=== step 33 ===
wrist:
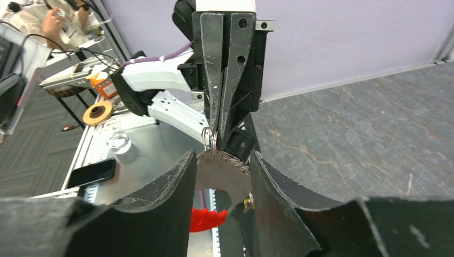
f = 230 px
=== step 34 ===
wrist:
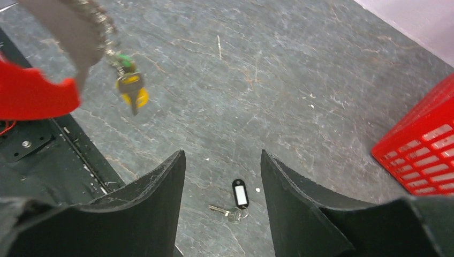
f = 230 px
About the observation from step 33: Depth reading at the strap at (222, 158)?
19.1 centimetres.
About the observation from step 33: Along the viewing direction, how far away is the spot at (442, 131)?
59.9 centimetres from the camera.
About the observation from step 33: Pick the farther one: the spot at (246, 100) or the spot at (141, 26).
The spot at (141, 26), I'd say.
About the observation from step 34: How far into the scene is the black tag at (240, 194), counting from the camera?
37.4 centimetres.
